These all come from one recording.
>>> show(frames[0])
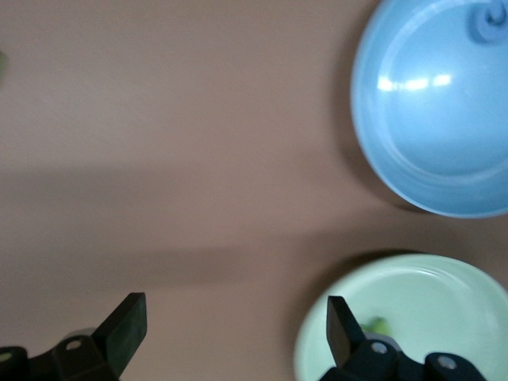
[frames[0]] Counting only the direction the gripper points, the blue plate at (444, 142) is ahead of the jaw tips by 95 mm.
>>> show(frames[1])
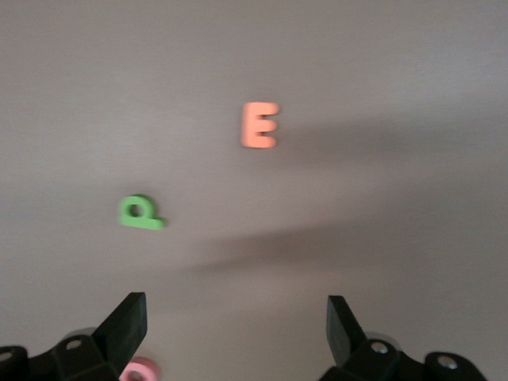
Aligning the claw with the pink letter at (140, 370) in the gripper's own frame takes 92 mm to the left and 103 mm down.
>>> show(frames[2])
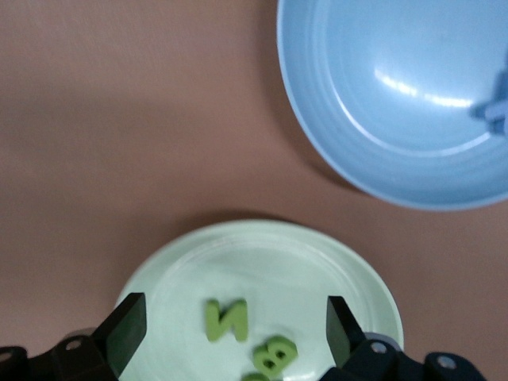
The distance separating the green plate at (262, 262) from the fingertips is 52 mm.
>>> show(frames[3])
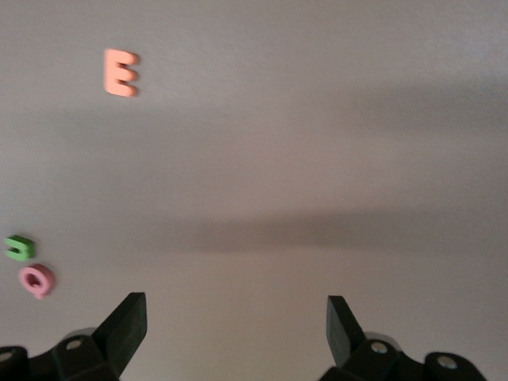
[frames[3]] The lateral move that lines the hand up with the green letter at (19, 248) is 228 mm to the left.
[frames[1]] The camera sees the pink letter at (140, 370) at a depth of 270 mm.
